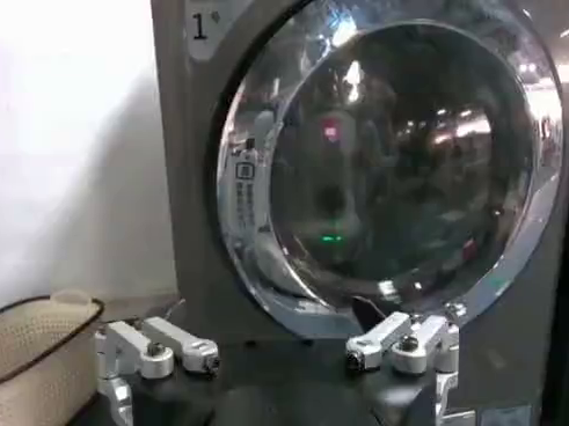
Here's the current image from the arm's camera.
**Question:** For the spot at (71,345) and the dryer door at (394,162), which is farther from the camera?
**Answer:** the spot at (71,345)

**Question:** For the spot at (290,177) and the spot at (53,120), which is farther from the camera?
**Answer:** the spot at (53,120)

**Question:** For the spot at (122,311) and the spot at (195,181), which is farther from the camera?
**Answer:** the spot at (122,311)

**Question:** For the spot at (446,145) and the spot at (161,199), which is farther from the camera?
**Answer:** the spot at (161,199)

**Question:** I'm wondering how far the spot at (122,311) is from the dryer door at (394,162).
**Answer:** 1091 mm

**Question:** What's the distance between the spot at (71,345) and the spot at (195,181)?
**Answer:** 524 mm

